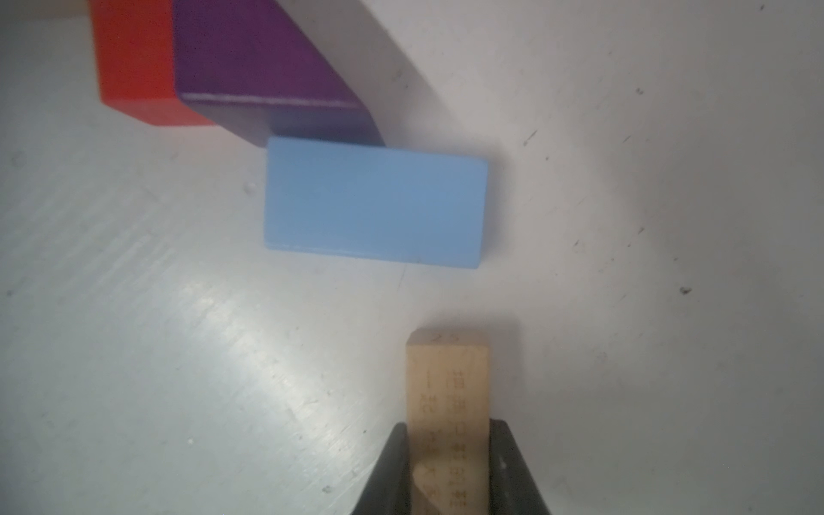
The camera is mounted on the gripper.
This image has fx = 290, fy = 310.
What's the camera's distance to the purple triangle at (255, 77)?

Roughly 6 cm.

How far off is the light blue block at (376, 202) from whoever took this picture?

I'd estimate 8 cm.

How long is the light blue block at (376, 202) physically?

About 6 cm, I think.

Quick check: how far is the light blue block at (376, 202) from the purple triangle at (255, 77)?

Looks like 4 cm.

